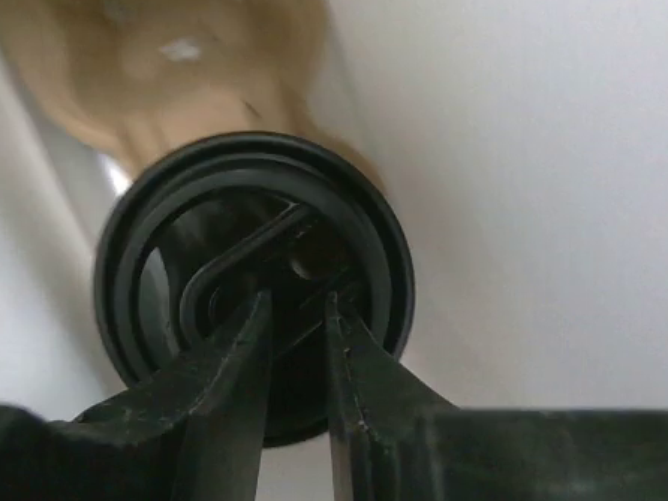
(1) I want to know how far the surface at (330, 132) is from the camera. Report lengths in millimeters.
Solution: 244 mm
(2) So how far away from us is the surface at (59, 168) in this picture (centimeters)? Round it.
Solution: 24 cm
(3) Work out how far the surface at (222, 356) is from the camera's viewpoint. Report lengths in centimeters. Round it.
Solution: 10 cm
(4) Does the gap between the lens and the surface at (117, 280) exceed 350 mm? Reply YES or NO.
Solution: NO
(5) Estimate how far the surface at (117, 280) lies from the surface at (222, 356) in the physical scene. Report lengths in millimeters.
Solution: 67 mm
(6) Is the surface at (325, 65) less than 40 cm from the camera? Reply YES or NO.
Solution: YES
